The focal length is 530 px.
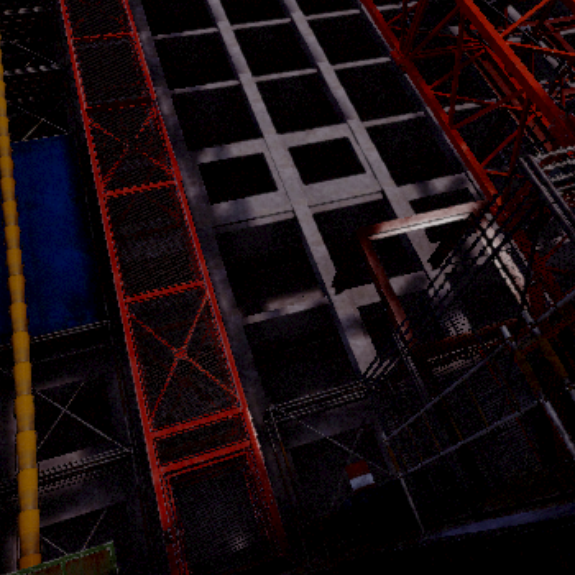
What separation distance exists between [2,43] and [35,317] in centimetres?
1546

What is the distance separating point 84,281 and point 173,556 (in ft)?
28.1

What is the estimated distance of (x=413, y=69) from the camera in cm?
1275

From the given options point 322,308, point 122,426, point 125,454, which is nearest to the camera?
point 125,454

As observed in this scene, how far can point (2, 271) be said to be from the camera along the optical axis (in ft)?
53.9

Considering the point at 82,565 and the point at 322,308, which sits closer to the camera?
the point at 82,565

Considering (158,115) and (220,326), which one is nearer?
(220,326)

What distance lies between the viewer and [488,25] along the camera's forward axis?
10068mm

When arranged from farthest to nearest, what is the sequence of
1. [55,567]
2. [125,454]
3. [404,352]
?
1. [125,454]
2. [55,567]
3. [404,352]

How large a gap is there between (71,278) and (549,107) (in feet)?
45.8

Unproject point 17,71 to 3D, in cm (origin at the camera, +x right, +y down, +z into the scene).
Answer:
(-1109, -888, 2063)

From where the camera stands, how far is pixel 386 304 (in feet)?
50.7

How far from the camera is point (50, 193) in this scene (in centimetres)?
1801

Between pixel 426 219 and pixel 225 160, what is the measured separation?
9505 millimetres

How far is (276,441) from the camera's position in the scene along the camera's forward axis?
1679cm

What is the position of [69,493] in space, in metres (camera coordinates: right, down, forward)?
(-6.42, 6.02, 15.52)

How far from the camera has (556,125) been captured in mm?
9021

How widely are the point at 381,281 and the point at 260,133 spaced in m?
11.0

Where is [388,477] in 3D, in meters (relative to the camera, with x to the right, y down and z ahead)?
(3.83, 7.22, 20.78)

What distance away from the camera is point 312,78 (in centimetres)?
2573

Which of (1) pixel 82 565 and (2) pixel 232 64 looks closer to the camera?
(1) pixel 82 565

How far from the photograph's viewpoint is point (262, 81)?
24.8 meters

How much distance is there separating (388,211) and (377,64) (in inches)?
363
